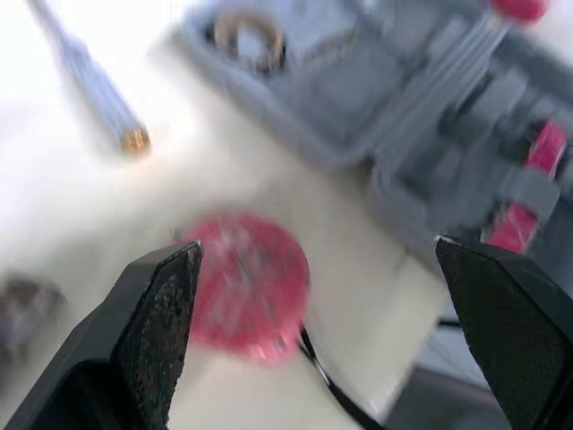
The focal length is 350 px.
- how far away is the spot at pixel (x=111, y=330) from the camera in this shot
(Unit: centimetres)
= 5.9
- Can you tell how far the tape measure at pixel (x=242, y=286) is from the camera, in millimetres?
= 141
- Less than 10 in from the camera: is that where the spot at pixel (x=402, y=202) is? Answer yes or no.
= yes
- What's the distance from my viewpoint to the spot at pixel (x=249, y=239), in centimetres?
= 15.1
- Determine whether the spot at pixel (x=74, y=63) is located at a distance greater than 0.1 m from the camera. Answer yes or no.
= yes
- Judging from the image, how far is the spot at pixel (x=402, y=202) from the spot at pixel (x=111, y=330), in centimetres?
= 13.8
